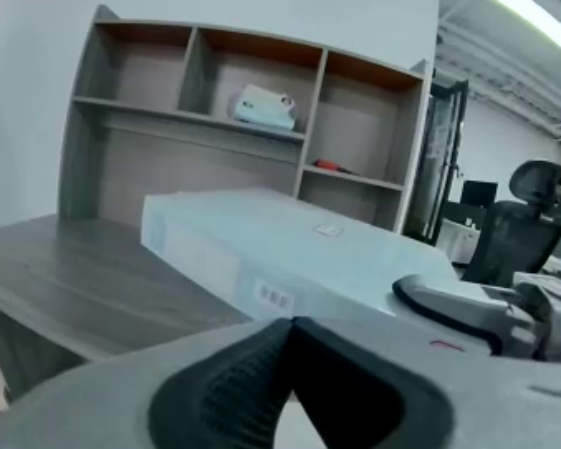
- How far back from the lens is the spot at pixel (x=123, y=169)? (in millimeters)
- Approx. 663 millimeters.
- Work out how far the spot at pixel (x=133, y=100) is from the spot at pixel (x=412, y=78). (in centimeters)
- Approx. 75.9 centimeters.
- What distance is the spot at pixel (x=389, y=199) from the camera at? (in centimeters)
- Approx. 60.5 centimeters.
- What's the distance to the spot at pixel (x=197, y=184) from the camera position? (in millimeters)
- Approx. 674 millimeters.
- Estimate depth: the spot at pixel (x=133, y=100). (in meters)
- Approx. 0.617 meters.
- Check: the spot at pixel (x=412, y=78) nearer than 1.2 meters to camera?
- Yes.
